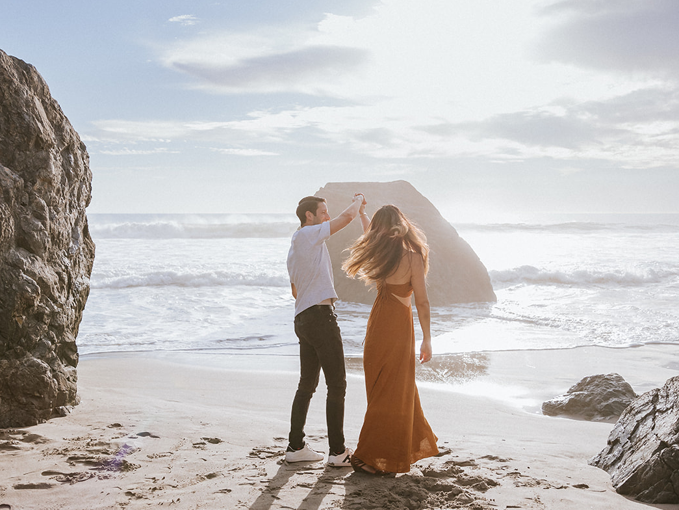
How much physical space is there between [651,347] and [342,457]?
25.4 feet

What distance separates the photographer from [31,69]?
591 centimetres

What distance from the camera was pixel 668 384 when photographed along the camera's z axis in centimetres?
489

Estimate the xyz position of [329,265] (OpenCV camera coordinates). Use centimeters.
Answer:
(-8, 8, 458)

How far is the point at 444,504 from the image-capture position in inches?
149

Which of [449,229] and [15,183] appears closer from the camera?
[15,183]

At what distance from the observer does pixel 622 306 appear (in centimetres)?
1447

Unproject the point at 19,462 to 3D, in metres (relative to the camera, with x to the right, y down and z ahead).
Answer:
(-2.30, 1.49, 4.29)

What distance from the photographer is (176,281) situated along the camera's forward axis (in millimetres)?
17799

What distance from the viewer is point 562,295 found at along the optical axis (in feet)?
53.2

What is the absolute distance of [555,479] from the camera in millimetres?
4319

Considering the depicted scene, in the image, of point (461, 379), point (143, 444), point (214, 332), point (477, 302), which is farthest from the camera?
point (477, 302)

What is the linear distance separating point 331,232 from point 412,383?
4.24ft

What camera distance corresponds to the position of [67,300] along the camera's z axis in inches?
230

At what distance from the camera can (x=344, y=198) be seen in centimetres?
1472

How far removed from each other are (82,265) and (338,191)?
9.17 m

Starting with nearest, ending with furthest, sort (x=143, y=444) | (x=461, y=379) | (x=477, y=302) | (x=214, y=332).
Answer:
(x=143, y=444) → (x=461, y=379) → (x=214, y=332) → (x=477, y=302)

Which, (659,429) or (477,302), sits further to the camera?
(477,302)

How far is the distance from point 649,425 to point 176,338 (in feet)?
27.0

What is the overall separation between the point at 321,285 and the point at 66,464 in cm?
225

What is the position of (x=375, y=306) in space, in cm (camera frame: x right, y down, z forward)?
(28, 39, 456)

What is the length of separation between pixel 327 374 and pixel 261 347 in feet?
19.5

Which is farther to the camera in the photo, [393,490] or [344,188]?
[344,188]
